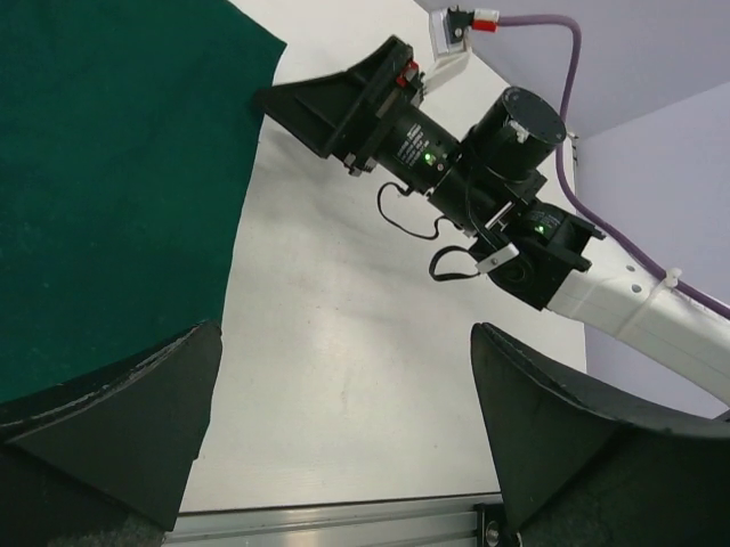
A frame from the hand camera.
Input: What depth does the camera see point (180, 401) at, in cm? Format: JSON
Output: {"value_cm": 11.7}
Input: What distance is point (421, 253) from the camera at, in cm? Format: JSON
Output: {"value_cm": 57.5}
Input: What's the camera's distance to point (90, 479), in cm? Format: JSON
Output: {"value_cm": 7.9}
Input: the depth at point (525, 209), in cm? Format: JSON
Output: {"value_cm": 35.5}
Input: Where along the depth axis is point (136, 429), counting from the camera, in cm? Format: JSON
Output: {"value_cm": 9.4}
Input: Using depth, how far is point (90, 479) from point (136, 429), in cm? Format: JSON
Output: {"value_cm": 1.6}
